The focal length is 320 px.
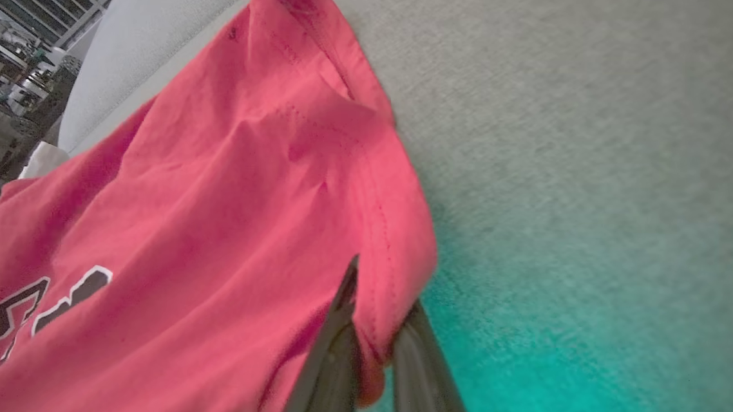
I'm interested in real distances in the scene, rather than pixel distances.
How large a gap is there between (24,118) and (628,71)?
3265mm

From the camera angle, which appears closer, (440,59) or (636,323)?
(636,323)

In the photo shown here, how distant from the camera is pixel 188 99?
0.177 meters

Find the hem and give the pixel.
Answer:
(377,247)

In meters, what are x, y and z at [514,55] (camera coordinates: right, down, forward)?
(0.057, -0.058, 0.121)

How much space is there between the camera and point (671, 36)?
9.8cm

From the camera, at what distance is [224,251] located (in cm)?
13.8

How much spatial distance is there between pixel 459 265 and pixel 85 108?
2.143ft

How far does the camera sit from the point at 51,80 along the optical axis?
2132mm

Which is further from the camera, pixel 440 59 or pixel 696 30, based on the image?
pixel 440 59

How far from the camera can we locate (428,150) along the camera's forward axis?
0.119 metres

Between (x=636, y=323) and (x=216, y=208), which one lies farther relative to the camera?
(x=216, y=208)

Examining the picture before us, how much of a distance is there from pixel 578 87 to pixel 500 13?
0.054 metres

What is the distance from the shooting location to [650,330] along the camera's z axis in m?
0.075

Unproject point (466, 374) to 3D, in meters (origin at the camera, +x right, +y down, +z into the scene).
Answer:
(0.028, 0.047, 0.088)

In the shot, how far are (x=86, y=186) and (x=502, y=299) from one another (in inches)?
9.52

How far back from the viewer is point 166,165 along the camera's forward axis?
0.566 ft

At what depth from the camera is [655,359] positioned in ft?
0.239
